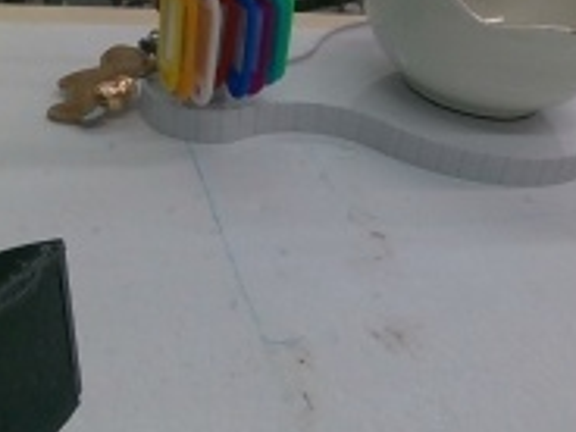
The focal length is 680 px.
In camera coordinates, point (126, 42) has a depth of 38.3 cm.
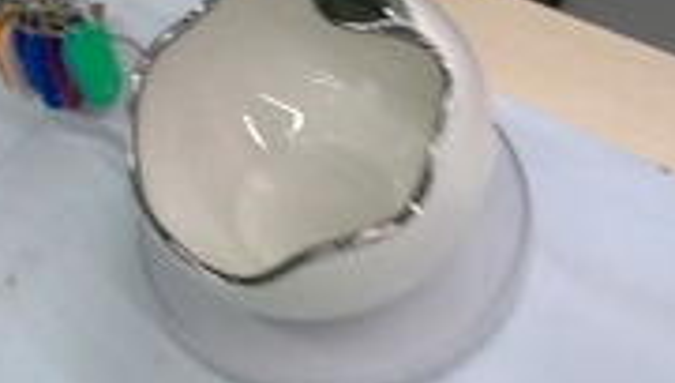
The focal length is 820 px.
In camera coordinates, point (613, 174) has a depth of 36.7 cm.
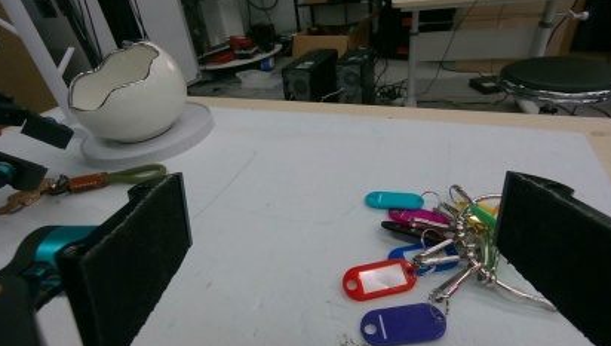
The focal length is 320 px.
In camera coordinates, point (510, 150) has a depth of 31.3 cm.
